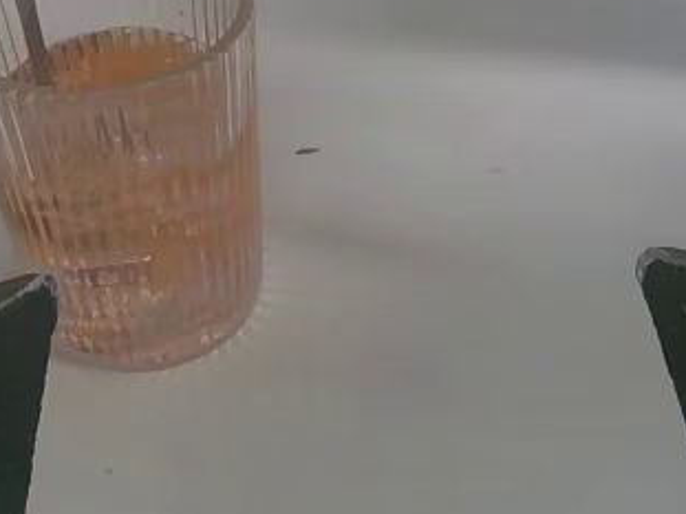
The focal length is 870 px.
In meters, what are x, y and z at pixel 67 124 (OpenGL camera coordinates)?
(-0.056, 0.027, -0.171)

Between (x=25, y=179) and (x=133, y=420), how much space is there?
73mm

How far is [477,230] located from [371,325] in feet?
0.162

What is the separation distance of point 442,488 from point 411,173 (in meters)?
0.110

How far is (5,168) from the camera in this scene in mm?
185

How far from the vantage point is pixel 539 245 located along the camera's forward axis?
26.7 centimetres

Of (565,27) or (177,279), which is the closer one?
(177,279)

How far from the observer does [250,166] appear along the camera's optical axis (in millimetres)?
211

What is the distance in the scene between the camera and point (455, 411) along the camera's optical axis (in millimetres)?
228

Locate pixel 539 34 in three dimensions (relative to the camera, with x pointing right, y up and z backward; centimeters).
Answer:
(7.6, 8.7, -34.0)

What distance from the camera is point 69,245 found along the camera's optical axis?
19.4 cm

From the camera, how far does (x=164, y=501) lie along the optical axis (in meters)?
0.209

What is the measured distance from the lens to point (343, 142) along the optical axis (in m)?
0.295

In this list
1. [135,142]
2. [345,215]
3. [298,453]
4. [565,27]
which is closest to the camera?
[135,142]

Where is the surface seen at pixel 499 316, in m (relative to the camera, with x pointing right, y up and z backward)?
(0.043, -0.016, -0.248)

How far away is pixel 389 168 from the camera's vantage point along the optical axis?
0.287 m

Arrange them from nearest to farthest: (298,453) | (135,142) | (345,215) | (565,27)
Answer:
(135,142)
(298,453)
(345,215)
(565,27)

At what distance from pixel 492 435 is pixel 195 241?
8.9 centimetres

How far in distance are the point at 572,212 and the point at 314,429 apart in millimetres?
111

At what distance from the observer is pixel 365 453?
0.220 m

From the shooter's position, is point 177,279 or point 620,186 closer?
point 177,279

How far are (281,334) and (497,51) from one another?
153mm
